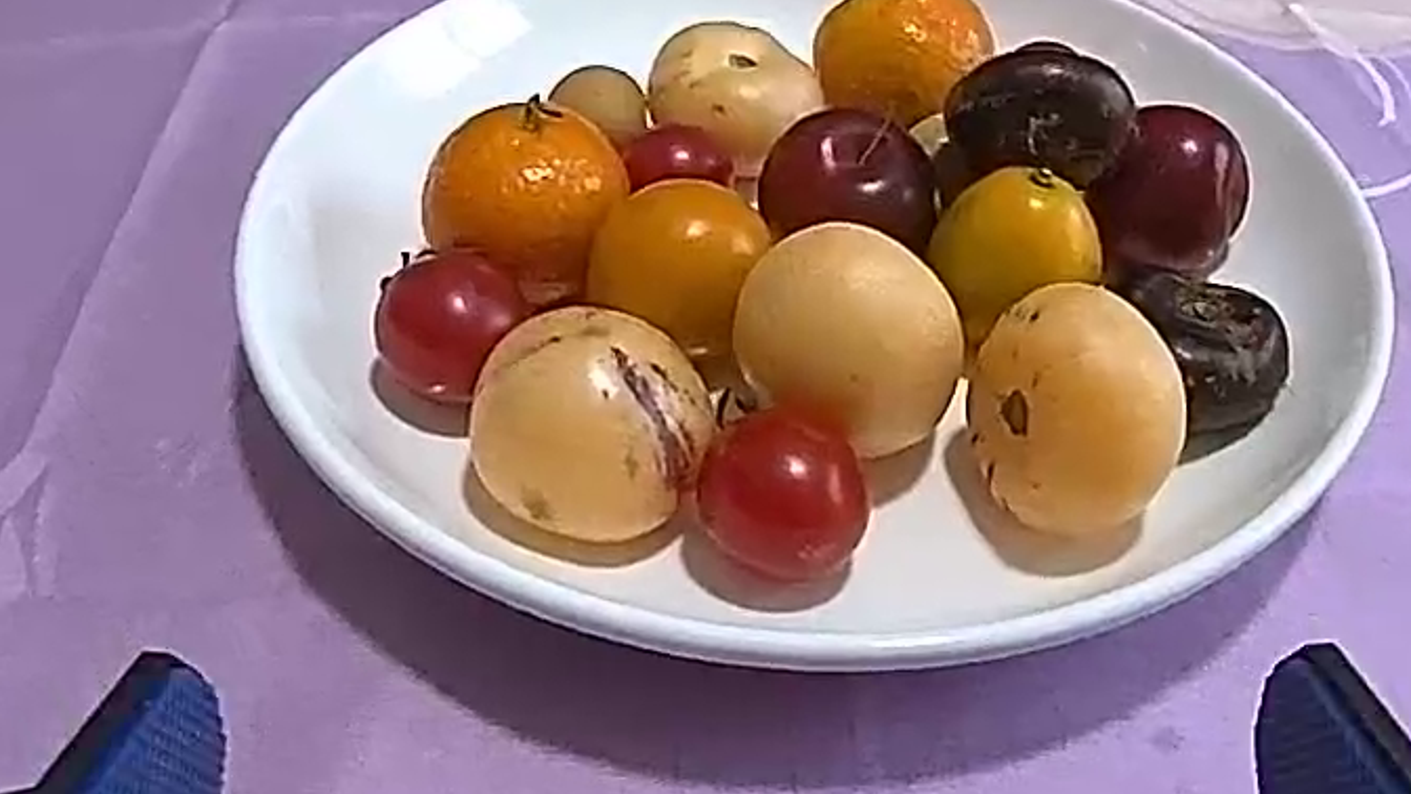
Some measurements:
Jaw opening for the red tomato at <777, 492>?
2.9 centimeters
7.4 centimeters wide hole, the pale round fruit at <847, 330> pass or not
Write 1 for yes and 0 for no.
1
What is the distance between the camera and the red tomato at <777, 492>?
21.9 centimeters
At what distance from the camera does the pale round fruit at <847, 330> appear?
23.2 centimeters
